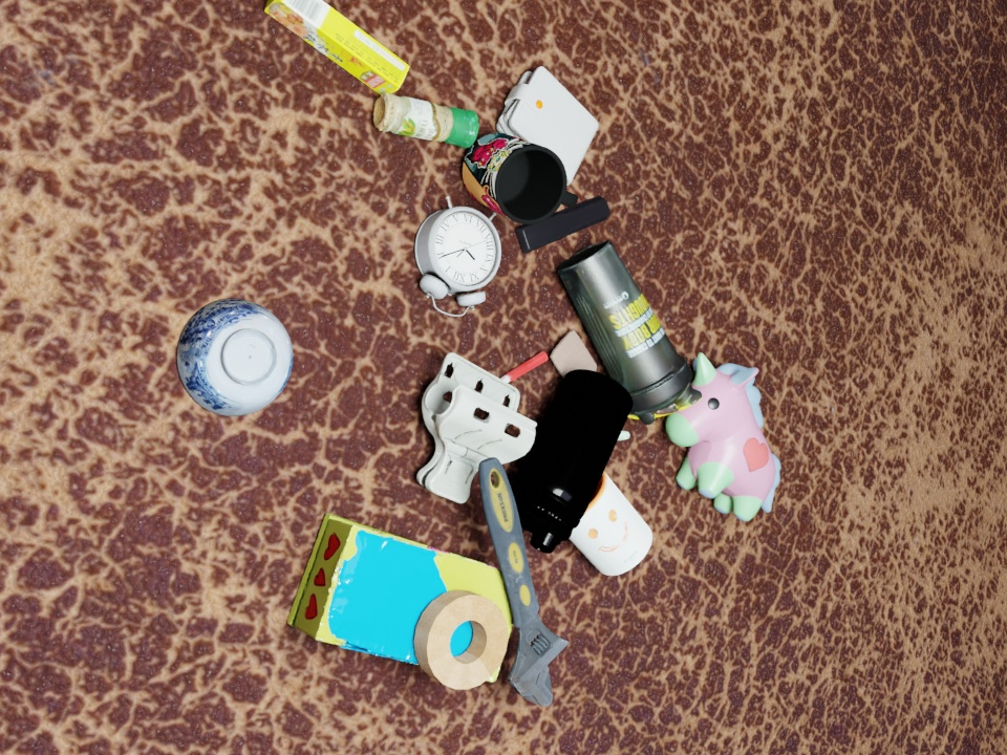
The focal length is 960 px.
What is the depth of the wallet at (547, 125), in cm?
111.1
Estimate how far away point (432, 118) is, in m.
1.001
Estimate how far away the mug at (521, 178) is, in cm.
104.4
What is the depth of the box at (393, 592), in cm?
99.4
